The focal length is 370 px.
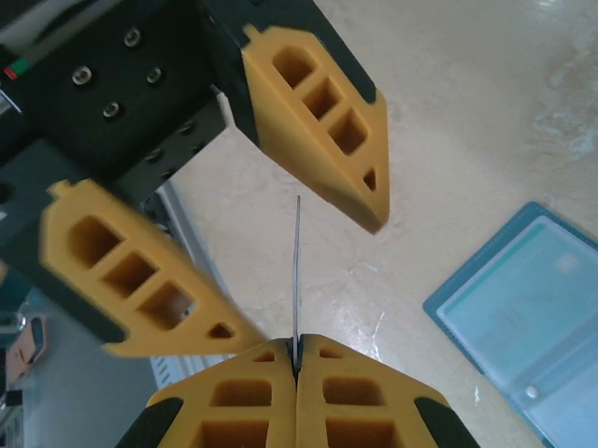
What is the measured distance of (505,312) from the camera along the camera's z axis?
0.232 m

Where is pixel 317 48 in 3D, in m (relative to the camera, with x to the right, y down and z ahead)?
(0.006, -0.048, 0.100)

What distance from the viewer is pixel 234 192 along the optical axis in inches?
17.46

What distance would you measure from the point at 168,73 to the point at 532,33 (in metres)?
0.283

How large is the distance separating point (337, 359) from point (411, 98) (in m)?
0.296

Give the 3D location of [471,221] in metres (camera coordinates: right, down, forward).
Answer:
(0.127, 0.000, 0.266)

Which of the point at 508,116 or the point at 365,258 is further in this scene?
the point at 365,258

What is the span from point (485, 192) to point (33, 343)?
0.772 metres

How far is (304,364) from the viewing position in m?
0.075

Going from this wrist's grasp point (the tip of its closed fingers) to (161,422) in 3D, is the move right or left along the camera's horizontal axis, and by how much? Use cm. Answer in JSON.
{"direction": "left", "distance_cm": 2.2}

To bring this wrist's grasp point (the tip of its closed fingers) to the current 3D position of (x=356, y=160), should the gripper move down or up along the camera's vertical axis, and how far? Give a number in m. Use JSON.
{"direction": "up", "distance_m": 0.051}

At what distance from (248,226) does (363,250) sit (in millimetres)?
150

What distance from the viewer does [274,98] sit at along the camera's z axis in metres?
0.103

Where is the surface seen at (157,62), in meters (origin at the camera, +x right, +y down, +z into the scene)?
(-0.040, -0.046, 0.105)

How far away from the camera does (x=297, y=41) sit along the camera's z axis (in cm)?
9.9

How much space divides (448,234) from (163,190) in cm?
42.4

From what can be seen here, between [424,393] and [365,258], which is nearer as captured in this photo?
[424,393]

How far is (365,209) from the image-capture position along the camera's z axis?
111 millimetres

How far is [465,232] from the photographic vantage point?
266 mm

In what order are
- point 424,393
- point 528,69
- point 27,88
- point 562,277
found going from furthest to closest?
point 528,69 > point 562,277 > point 27,88 > point 424,393

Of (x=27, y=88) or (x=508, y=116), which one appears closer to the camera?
(x=27, y=88)

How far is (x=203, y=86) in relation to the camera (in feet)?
0.416

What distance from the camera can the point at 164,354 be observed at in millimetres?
89

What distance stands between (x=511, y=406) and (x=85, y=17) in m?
0.277

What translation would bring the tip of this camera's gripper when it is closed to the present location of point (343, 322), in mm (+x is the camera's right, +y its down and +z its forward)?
(39, 51, 217)

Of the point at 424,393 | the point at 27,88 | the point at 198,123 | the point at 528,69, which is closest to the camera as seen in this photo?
the point at 424,393

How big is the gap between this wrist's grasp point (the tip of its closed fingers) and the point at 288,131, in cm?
6.5
